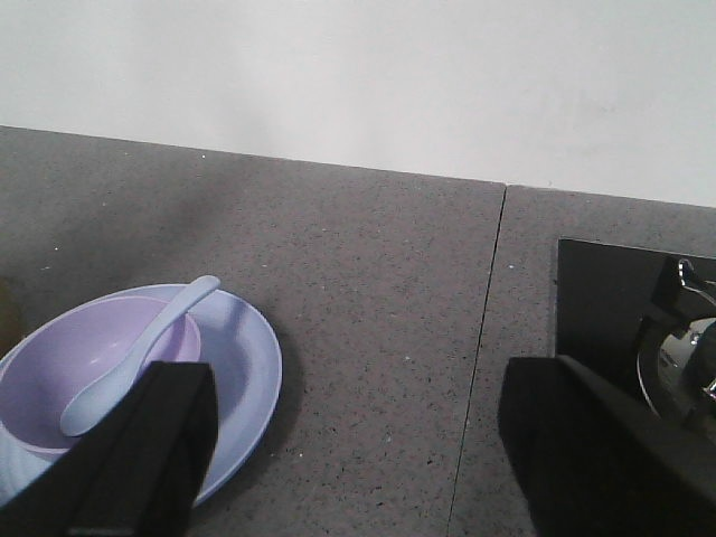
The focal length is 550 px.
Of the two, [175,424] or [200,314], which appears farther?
[200,314]

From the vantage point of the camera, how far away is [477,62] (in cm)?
59.0

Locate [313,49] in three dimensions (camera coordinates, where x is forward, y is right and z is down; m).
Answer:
(0.635, -0.049, -0.229)

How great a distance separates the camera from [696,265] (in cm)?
52.6

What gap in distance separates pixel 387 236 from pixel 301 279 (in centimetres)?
10.9

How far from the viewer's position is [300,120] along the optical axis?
2.280ft

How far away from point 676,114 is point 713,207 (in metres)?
0.121

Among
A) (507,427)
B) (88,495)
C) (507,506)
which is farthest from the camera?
(507,506)

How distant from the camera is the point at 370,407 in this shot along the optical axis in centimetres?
41.7

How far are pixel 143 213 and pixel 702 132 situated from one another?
60.6cm

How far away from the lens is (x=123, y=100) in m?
0.758

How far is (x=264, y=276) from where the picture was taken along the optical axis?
543 millimetres

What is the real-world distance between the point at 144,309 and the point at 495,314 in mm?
294

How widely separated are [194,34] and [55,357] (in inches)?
16.58

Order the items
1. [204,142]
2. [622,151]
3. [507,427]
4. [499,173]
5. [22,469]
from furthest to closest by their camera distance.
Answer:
1. [204,142]
2. [499,173]
3. [622,151]
4. [22,469]
5. [507,427]

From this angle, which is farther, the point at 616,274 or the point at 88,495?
the point at 616,274

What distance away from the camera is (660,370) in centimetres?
42.2

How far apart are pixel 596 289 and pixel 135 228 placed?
0.481 metres

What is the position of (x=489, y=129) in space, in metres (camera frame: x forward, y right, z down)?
(0.629, 0.150, -0.137)

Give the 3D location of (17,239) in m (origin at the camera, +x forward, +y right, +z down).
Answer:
(0.609, -0.371, -0.011)

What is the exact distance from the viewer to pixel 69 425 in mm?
408

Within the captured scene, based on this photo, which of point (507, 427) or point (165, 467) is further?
point (507, 427)

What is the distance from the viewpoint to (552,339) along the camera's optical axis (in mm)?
465
